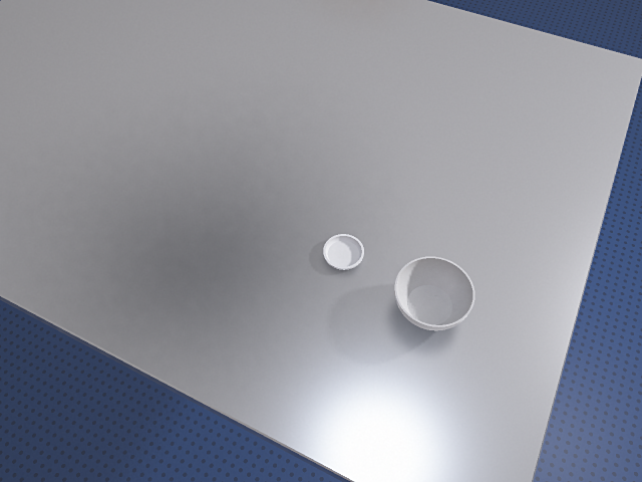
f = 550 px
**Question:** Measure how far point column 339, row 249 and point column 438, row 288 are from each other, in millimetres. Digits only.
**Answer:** 147

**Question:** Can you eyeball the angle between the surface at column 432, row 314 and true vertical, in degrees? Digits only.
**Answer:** 90

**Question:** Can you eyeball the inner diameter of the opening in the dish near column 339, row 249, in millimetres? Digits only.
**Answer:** 51

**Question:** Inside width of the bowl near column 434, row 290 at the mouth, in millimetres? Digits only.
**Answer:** 95

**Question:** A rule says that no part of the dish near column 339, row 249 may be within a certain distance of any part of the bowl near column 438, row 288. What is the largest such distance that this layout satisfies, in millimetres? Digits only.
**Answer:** 65

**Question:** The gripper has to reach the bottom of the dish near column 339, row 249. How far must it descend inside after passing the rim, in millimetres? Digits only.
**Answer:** 8

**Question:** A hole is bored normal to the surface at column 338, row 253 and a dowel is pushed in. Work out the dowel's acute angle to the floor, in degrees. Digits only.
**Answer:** 90

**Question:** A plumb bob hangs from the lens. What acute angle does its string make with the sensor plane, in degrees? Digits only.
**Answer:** 57

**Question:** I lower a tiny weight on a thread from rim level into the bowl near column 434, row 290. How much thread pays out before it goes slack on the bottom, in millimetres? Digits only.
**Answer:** 40

